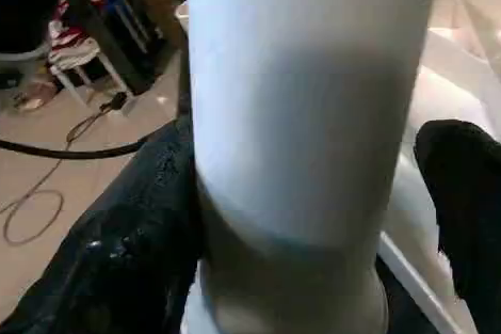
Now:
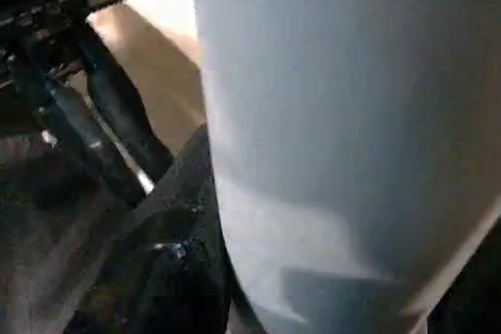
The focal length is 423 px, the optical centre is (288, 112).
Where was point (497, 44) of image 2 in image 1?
out of view
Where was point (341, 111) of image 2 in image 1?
out of view
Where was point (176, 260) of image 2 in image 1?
on the gripper
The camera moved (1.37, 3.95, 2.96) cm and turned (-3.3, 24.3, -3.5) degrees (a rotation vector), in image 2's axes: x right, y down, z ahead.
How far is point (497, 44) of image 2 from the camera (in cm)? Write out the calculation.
Same point in image 1: out of view, so can't triangulate
Depth by eye: about 4.2 cm
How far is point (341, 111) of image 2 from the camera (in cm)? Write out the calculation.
Same point in image 1: out of view, so can't triangulate
Depth by eye: about 4.8 cm
